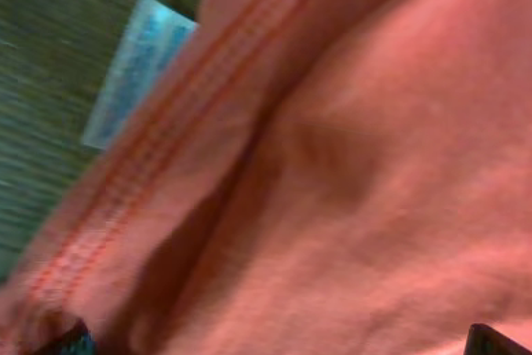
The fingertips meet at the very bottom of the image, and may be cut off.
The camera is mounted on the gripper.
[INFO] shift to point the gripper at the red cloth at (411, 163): 3.8 cm right, 2.3 cm up
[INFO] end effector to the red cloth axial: 4.9 cm
